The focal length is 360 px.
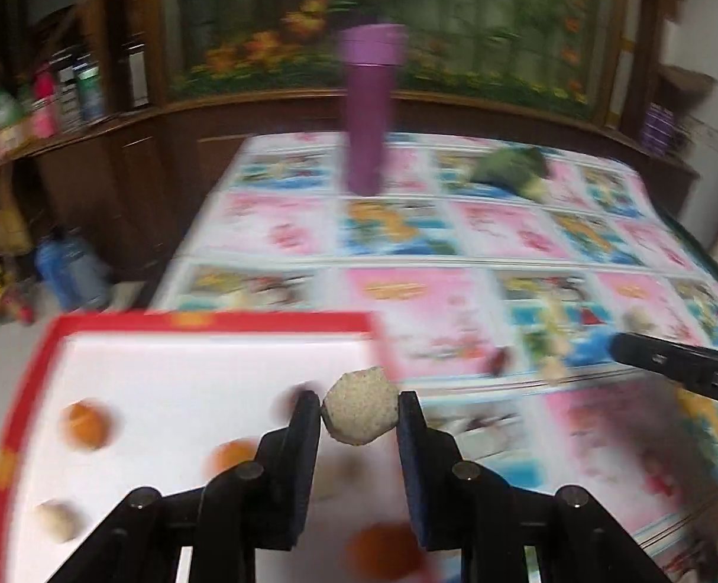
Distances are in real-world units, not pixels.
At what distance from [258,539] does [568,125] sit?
5.261 ft

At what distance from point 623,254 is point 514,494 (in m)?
0.493

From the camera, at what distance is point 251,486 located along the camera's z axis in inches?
2.77

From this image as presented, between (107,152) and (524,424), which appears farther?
(107,152)

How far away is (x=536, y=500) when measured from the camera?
6.6 centimetres

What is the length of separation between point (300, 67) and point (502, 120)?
0.785m

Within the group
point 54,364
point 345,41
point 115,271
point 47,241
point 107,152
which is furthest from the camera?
point 115,271

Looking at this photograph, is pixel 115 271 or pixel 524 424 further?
pixel 115 271

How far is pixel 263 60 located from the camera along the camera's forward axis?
111.0 cm

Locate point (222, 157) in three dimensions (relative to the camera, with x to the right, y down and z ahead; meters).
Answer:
(-0.537, -0.532, 1.301)

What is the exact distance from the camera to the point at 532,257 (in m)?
0.386

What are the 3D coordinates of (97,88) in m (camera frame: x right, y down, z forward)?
(-1.090, -0.870, 1.059)

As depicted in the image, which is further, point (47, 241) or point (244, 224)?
point (47, 241)

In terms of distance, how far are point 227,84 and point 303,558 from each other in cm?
144.2

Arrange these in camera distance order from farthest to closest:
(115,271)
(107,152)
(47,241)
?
(115,271), (47,241), (107,152)

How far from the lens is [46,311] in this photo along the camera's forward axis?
131.5 cm

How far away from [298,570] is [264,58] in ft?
4.662

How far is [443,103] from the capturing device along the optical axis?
1187 millimetres

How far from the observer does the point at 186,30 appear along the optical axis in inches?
40.23

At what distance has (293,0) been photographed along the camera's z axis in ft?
3.213

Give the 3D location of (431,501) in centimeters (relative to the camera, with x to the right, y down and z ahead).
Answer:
(1.6, 4.6, 7.0)

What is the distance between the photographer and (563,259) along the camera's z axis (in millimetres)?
386

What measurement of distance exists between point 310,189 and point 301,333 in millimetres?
272
